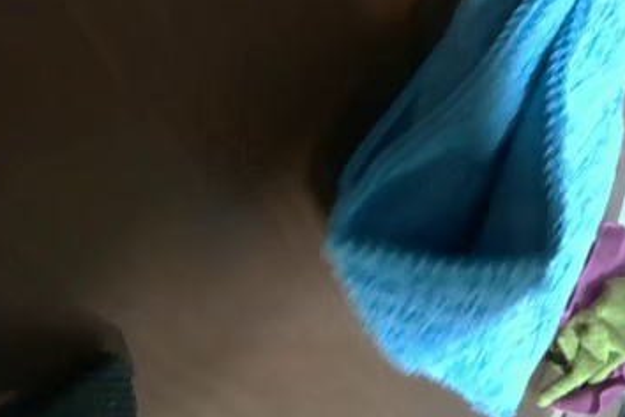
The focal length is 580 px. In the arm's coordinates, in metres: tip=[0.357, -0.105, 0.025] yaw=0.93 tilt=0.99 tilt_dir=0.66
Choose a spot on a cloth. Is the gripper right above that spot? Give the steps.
Cloth: at (475, 181)
Spot straight below the gripper: (214, 274)
Error right in the picture ≈ 0.046 m
Error up in the picture ≈ 0.009 m
Picture right, in the arm's axes = (cos(yaw), sin(yaw)) = (cos(0.93), sin(0.93)) = (0.598, 0.802)
Picture up, in the arm's axes = (-sin(yaw), cos(yaw)) = (-0.802, 0.598)
Move = error right × picture right + error up × picture up = 0.046 × (0.598, 0.802) + 0.009 × (-0.802, 0.598) = (0.020, 0.042) m
Goal = tip + move = (0.357, -0.105) + (0.020, 0.042) = (0.377, -0.063) m
Distance to move = √(0.020² + 0.042²) = 0.047 m
Lined up (within 0.02 m)? 0.047 ≥ 0.02, so no
